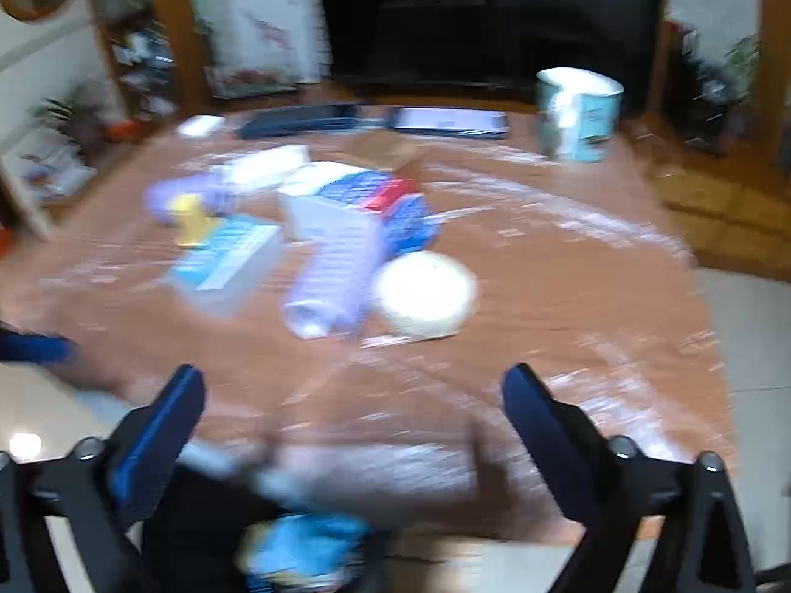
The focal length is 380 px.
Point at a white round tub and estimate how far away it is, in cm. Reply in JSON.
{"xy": [427, 294], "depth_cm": 21.1}
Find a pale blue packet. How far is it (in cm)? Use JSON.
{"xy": [229, 263], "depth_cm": 25.0}
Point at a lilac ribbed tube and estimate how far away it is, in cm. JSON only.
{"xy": [331, 285], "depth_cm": 21.8}
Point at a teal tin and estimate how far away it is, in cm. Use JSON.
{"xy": [578, 115], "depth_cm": 30.1}
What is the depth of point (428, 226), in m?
0.268
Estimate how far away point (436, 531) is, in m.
0.141
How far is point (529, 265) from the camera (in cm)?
24.7
